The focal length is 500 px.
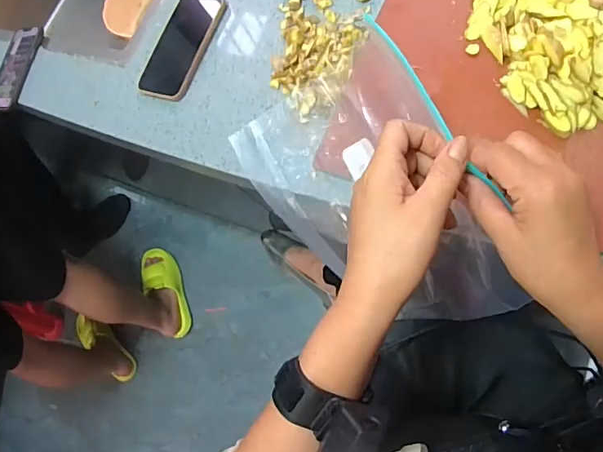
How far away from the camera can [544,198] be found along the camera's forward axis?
0.280 metres

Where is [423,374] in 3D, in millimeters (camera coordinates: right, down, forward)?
(132, 174, 548)

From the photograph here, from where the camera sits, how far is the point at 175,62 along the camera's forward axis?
0.574 meters

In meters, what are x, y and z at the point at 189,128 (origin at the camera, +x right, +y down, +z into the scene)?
(-0.129, -0.106, 0.553)

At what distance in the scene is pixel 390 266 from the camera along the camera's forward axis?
30.8cm

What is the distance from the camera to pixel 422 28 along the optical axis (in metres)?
0.481

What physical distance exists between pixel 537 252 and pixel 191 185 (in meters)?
1.208

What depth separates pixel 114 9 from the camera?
0.891 m

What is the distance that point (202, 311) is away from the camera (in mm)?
1357

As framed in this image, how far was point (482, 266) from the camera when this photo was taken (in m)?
0.391

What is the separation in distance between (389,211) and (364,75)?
19.5 cm

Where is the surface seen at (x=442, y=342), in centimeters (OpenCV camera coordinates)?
(15.1, 13.4, 53.4)

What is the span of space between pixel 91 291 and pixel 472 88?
925 millimetres

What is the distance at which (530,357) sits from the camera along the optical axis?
1.590 feet

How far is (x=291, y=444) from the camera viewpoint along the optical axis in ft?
1.104
